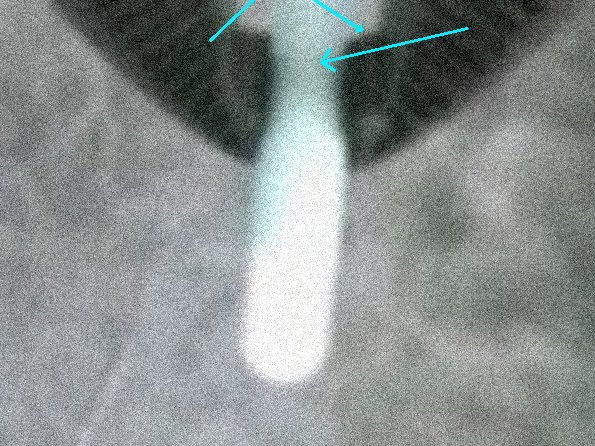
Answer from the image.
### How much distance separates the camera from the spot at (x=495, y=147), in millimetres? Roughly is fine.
215 mm

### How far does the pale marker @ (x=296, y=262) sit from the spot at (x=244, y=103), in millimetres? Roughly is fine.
24 mm

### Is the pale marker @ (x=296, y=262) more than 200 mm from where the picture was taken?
no

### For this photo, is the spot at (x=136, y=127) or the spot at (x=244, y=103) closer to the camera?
the spot at (x=244, y=103)

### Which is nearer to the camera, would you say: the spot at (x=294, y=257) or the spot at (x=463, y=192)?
the spot at (x=294, y=257)

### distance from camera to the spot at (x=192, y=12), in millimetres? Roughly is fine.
102 mm

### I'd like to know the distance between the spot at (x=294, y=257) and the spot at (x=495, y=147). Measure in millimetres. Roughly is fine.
115 mm

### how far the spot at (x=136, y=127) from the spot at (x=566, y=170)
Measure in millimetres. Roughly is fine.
109 mm

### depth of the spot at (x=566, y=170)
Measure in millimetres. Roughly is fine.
214 mm

